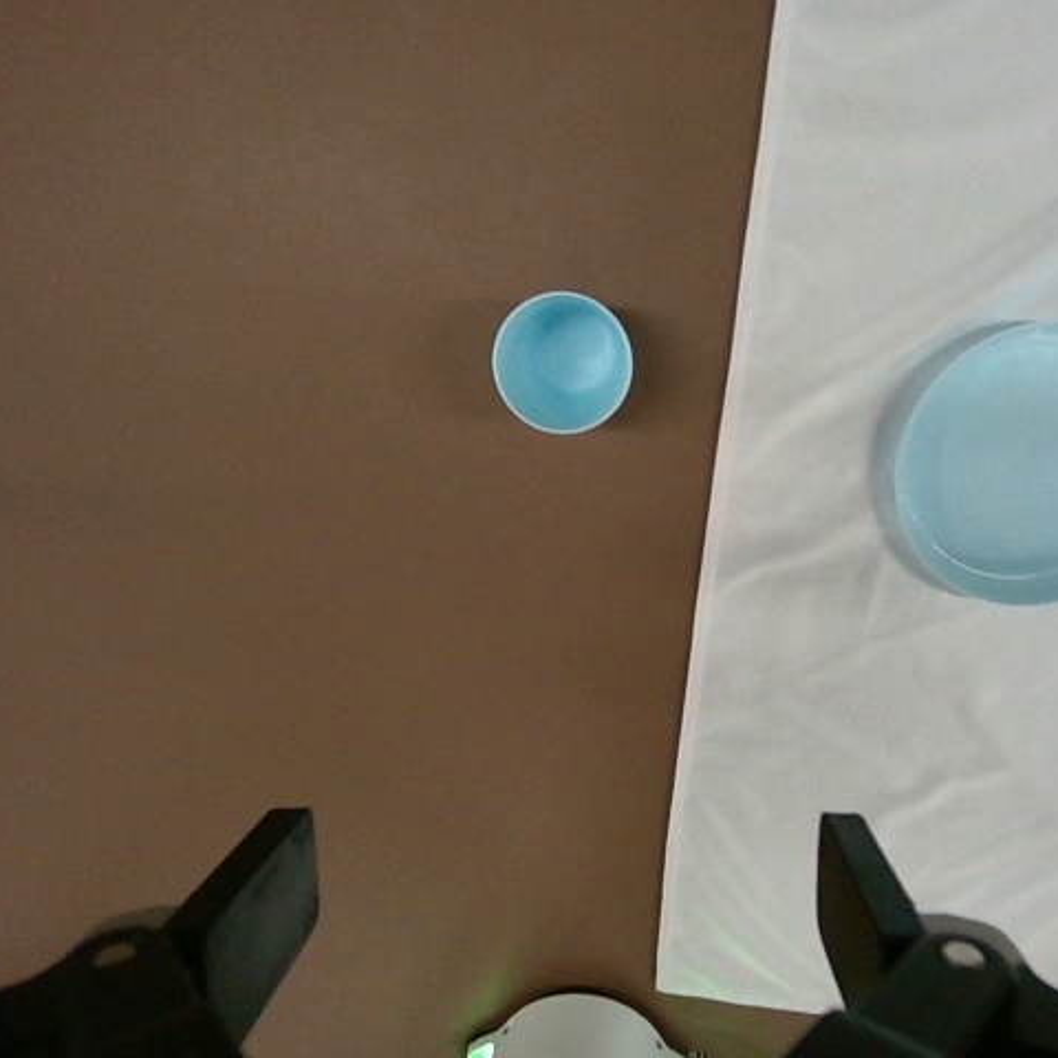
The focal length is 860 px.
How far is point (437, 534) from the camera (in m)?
0.576
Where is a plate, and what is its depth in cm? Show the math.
Position in the image: (1045, 441)
Edges: (1040, 325), (1040, 602)
Span in the image = 602 - 325 = 277 px
Real span: about 18.2 cm
Depth = focal length * real span / span in the image = 860 * 18.2 / 277 = 56.5 cm
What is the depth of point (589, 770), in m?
0.625
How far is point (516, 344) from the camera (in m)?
0.514
